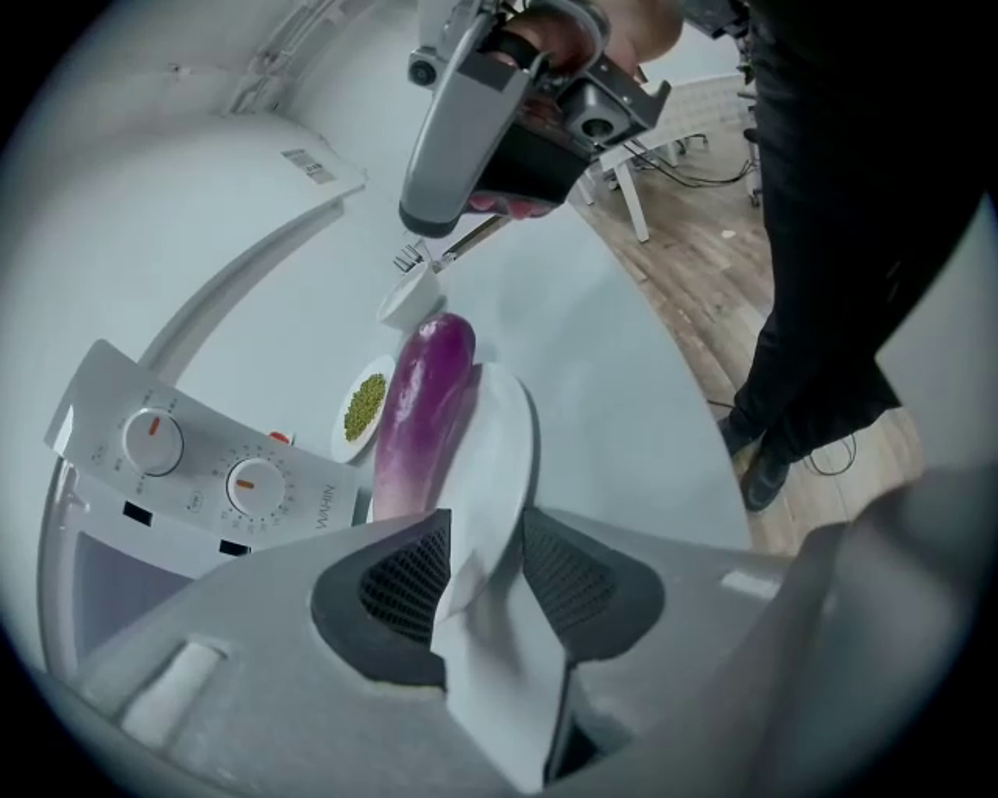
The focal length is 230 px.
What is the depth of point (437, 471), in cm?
15.0
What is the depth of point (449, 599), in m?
0.104
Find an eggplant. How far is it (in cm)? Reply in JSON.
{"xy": [420, 413], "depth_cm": 13.8}
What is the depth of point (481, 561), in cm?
10.5
